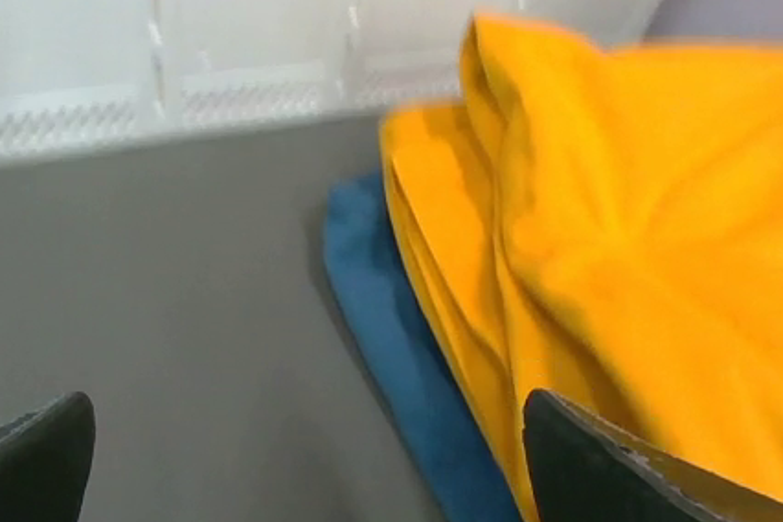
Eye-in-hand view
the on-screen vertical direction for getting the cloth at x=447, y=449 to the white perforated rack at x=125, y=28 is up
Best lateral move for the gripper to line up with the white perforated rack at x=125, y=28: left.
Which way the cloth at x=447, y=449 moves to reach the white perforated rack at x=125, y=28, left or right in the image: left.
